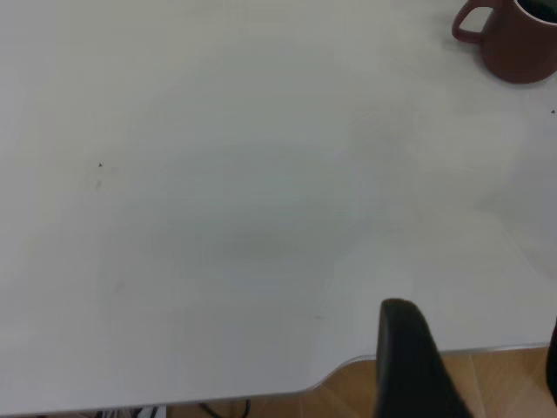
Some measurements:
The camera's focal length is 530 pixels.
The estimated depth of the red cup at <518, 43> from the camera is 21.3 inches.
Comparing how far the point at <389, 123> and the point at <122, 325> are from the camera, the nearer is the point at <122, 325>.
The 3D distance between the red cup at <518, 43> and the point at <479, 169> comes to 5.2 inches.
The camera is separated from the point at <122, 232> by 20.0 inches.
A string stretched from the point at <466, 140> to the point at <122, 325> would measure 15.1 inches.
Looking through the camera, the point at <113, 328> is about 18.5 inches away.
